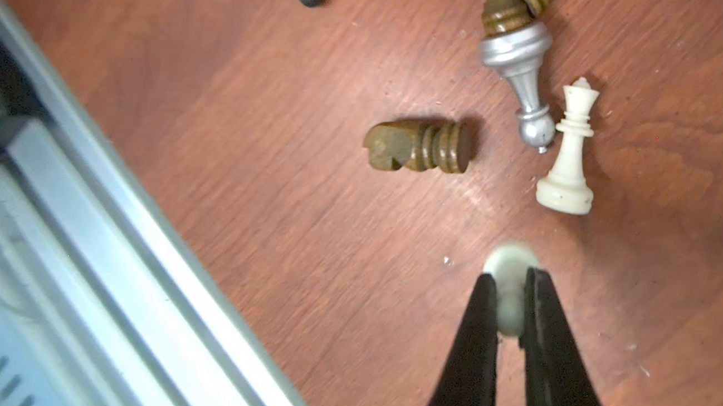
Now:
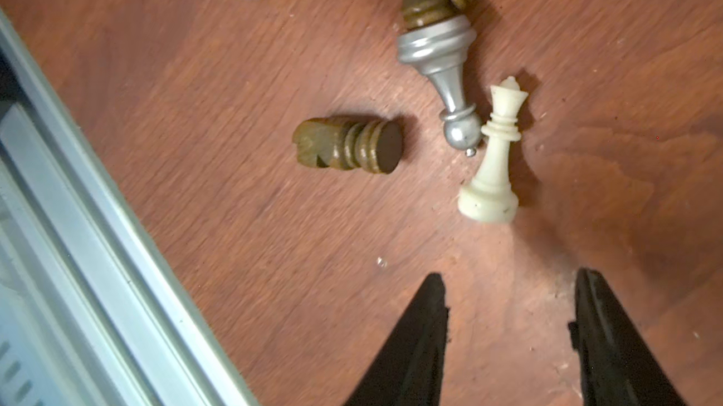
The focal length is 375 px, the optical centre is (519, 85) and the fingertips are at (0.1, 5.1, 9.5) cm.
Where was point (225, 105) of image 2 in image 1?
[280, 113]
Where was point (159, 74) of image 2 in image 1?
[205, 84]
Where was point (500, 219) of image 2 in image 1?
[581, 209]
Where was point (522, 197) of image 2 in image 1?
[593, 189]
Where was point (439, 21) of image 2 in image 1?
[522, 28]
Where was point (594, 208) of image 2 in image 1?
[658, 196]
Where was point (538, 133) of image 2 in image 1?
[605, 129]
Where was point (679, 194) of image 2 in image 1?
out of view
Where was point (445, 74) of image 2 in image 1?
[523, 77]
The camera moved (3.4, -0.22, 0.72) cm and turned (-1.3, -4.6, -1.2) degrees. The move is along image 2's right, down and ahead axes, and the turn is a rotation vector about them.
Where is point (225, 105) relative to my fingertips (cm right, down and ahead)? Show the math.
In image 1: (280, 113)
Lens distortion: small
With the camera's turn undone = (280, 113) rotated by (1.3, 4.6, 1.2) degrees = (320, 99)
Shift in x = 320 - 225 = 95 px
Pixels from centre = 320 - 519 = -199 px
Depth = (focal length · move right - pixels from centre · move ahead) / shift = (375 · 3.4 - (-199) · 0.72) / 95 = (1275 - (-143.28)) / 95 = 1418.28 / 95 = 14.9 cm
Right of the camera = (x - centre x) · depth / focal length = (225 - 519) · 14.9 / 375 = -11.7 cm
Down from the camera = (y - centre y) · depth / focal length = (105 - 85) · 14.9 / 375 = 0.8 cm
Offset = (right, down, depth) - fingertips = (-11.7, 0.8, 14.9) - (0.1, 5.1, 9.5) = (-11.8, -4.3, 5.4) cm
Would closing now pinch that exact spot? no
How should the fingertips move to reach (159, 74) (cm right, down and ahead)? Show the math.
In image 1: (205, 84)
Lens distortion: small
With the camera's turn undone = (205, 84) rotated by (1.3, 4.6, 1.2) degrees = (253, 70)
Shift in x = 253 - 159 = 94 px
Pixels from centre = 253 - 519 = -266 px
Depth = (focal length · move right - pixels from centre · move ahead) / shift = (375 · 3.4 - (-266) · 0.72) / 94 = (1275 - (-191.52)) / 94 = 1466.52 / 94 = 15.6 cm
Right of the camera = (x - centre x) · depth / focal length = (159 - 519) · 15.6 / 375 = -15.0 cm
Down from the camera = (y - centre y) · depth / focal length = (74 - 85) · 15.6 / 375 = -0.5 cm
Offset = (right, down, depth) - fingertips = (-15.0, -0.5, 15.6) - (0.1, 5.1, 9.5) = (-15.1, -5.6, 6.1) cm
Would closing now pinch that exact spot? no
